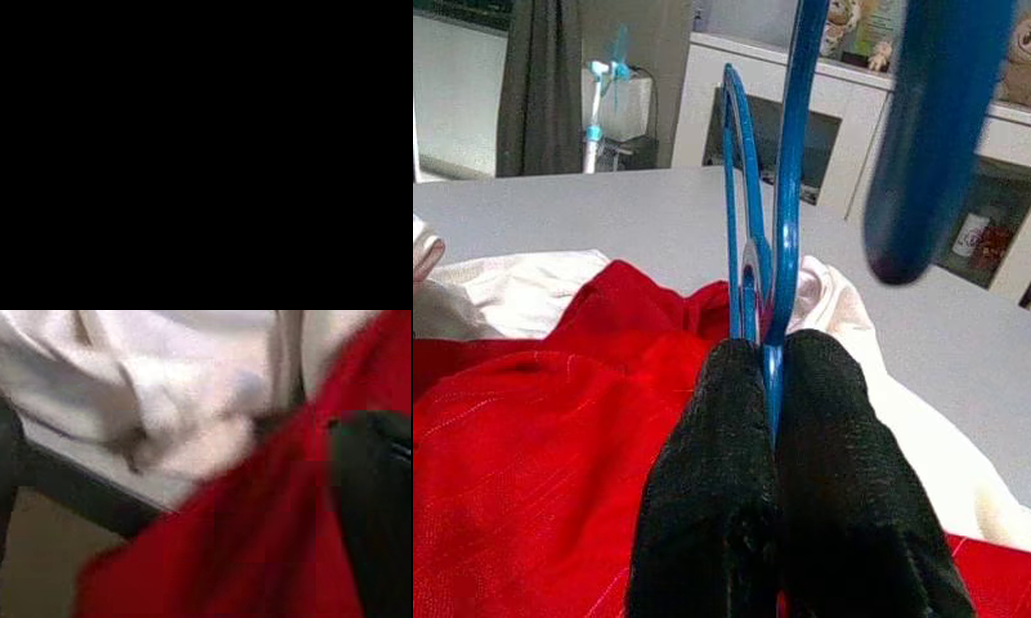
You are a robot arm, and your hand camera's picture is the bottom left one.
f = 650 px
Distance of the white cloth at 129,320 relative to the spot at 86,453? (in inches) Roughly 1.3 inches.
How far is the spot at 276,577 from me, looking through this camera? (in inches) Roughly 5.2 inches.
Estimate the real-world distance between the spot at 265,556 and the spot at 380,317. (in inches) Roughly 2.3 inches.
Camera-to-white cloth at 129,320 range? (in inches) Roughly 5.8 inches.
